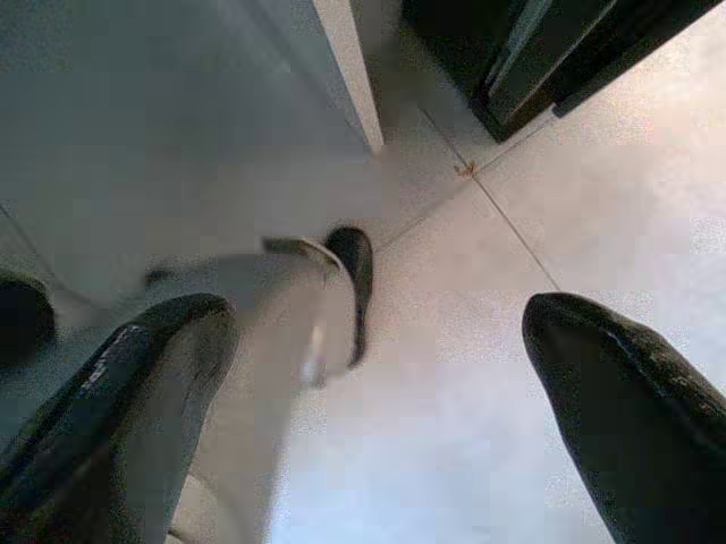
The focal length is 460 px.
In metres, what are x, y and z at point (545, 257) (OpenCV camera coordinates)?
(0.220, -0.012, 0.552)

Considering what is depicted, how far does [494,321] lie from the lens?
0.570 m

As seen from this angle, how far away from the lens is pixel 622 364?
0.236 feet

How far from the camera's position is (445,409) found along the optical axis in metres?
0.593

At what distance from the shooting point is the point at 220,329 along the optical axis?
0.314 ft

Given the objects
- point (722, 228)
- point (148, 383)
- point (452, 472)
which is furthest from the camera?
point (452, 472)

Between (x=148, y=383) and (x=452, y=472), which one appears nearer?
(x=148, y=383)

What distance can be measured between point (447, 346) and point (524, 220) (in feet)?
0.597

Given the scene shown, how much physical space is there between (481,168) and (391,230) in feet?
0.433

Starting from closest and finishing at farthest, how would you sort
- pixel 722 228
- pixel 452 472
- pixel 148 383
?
pixel 148 383 < pixel 722 228 < pixel 452 472

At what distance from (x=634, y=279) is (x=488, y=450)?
0.278 meters

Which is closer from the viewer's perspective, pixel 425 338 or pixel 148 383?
pixel 148 383

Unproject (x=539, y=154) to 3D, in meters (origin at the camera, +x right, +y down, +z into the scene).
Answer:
(0.207, -0.132, 0.537)

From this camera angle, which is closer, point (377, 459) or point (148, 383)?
point (148, 383)

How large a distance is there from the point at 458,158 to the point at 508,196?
76 millimetres

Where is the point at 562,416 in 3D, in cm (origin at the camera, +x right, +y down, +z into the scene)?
(3.9, 2.9, 9.0)

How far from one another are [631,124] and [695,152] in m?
0.076

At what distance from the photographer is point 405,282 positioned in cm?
58.4

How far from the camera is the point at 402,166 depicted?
0.570 m

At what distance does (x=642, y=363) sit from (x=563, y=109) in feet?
1.762

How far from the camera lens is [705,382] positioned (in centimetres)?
6.4

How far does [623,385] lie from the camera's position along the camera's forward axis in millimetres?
72

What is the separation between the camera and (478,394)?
22.98 inches
